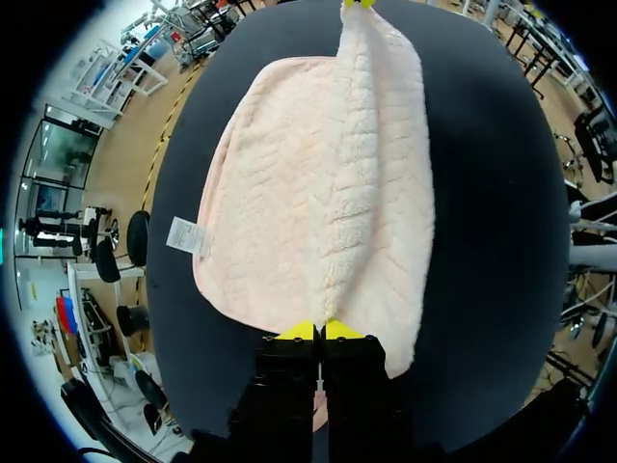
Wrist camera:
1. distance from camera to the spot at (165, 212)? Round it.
approximately 9 inches
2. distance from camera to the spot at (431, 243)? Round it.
approximately 7 inches
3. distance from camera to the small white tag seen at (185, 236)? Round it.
approximately 7 inches
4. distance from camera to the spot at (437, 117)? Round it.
approximately 7 inches
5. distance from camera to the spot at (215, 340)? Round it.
approximately 8 inches
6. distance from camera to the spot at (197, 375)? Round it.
approximately 8 inches
